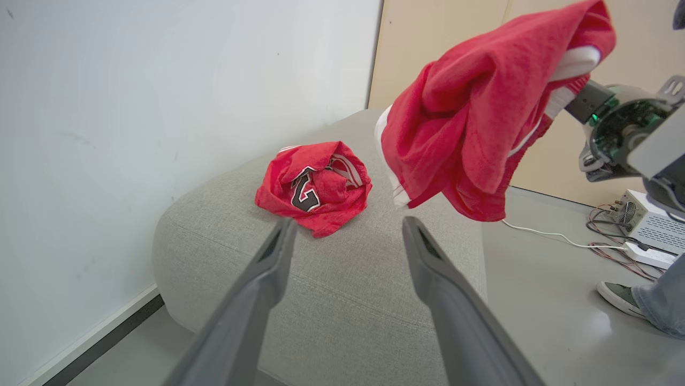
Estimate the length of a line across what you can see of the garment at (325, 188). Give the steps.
True size ≈ 16.4 cm
Endpoints: (273, 159), (363, 209)
Size in pixels = √((363 − 273)² + (209 − 159)²) = 103 px
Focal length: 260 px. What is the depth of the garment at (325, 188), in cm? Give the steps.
Depth = focal length × true size ÷ size in pixels = 260 × 16.4 ÷ 103 = 41.4 cm
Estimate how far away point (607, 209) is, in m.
1.246
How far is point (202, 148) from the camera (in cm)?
61.9
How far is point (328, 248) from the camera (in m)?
0.376
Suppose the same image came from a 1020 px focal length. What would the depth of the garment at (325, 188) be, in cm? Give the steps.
Depth = focal length × true size ÷ size in pixels = 1020 × 16.4 ÷ 103 = 162.4 cm
